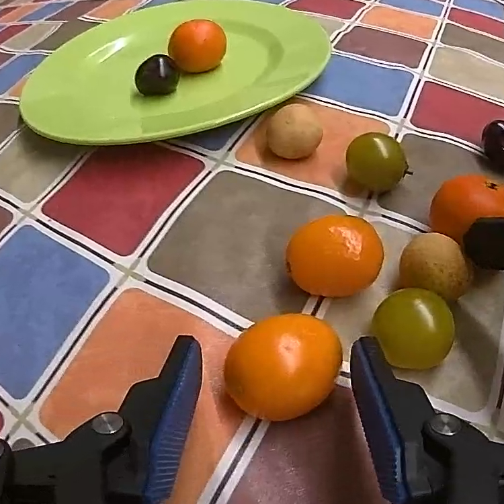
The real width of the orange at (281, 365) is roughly 0.034 metres.
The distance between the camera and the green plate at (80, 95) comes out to 0.246 metres.
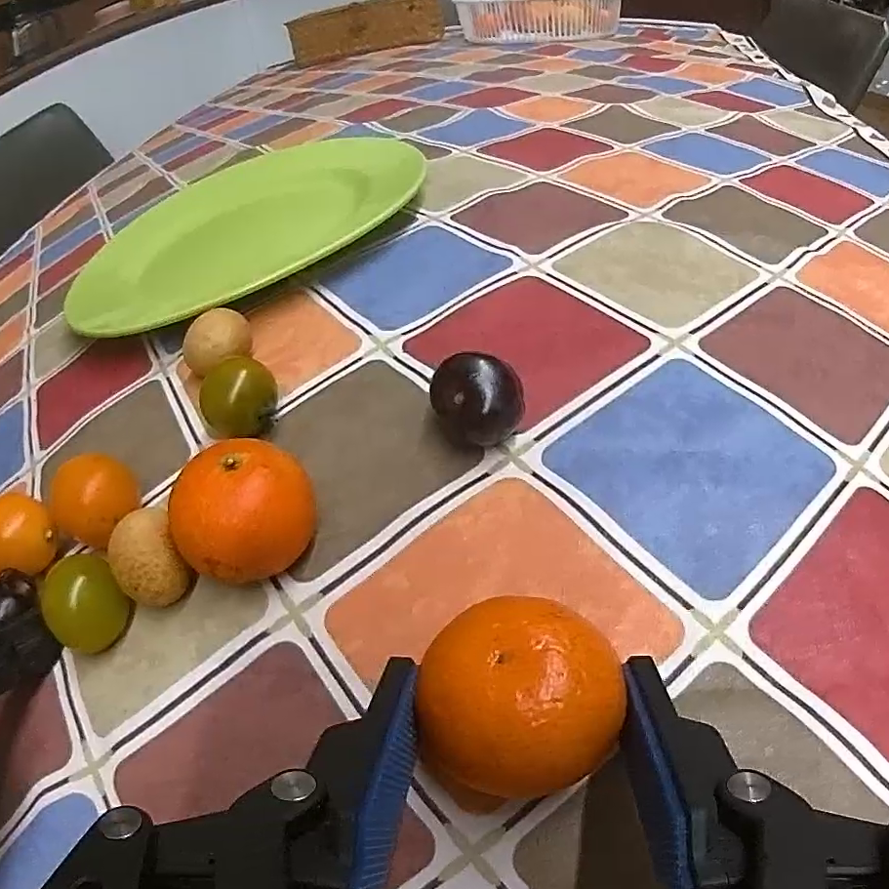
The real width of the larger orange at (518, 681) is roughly 0.037 metres.
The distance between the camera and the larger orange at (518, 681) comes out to 0.097 metres.
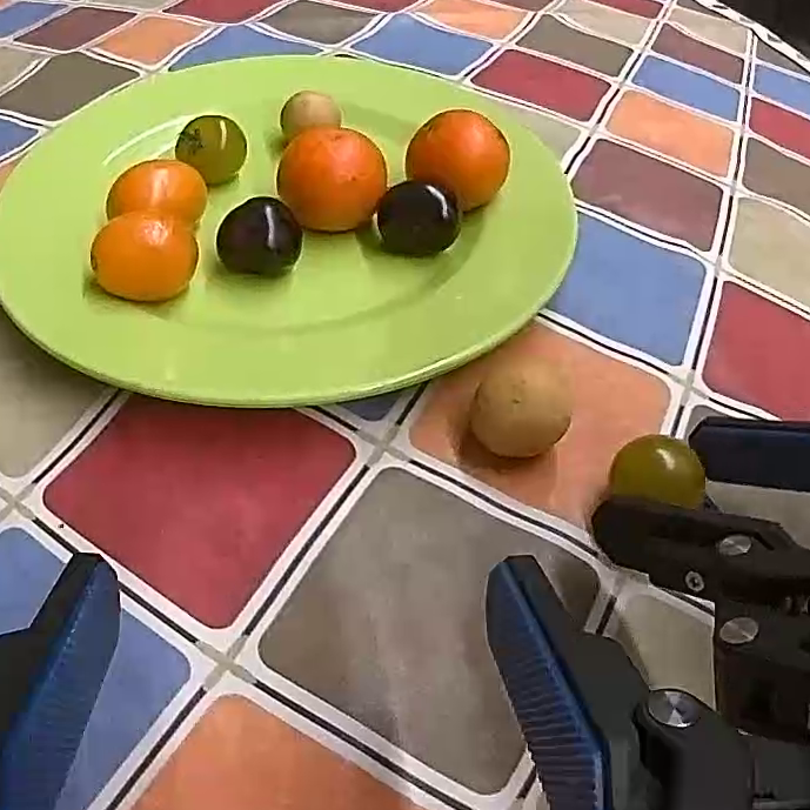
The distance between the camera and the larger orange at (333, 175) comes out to 0.240 metres.
